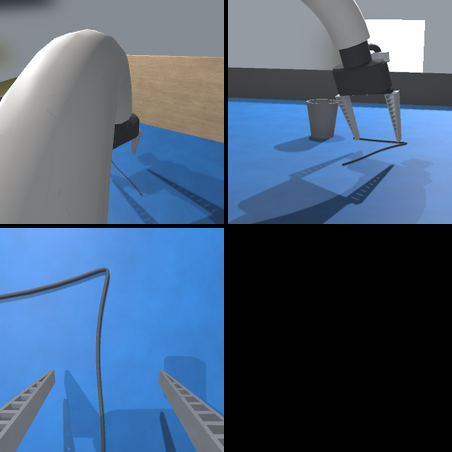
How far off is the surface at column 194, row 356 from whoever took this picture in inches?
7.9 inches
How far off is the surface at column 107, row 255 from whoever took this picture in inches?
7.4 inches
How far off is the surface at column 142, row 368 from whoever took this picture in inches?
7.5 inches
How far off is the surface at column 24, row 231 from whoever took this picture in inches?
6.9 inches
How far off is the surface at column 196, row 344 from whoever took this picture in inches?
8.0 inches
